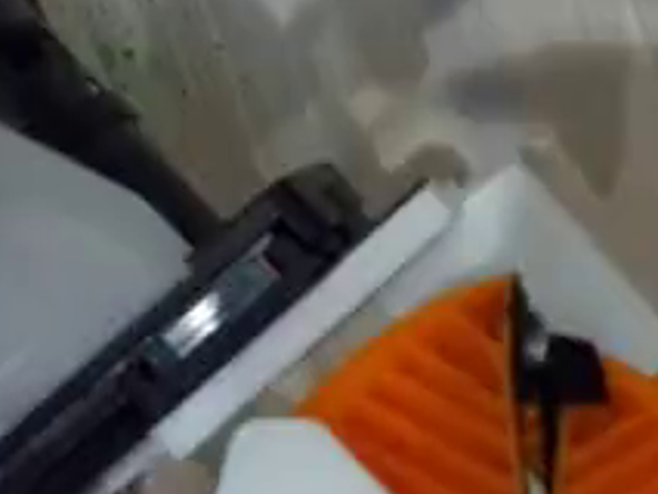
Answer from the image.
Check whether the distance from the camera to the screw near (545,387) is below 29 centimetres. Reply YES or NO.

YES

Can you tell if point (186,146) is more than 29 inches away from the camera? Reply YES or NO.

NO

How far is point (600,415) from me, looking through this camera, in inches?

approx. 6.8 inches

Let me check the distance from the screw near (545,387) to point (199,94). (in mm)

approx. 259 millimetres

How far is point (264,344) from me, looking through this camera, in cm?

approx. 21.4 centimetres

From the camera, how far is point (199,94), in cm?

approx. 41.0 centimetres

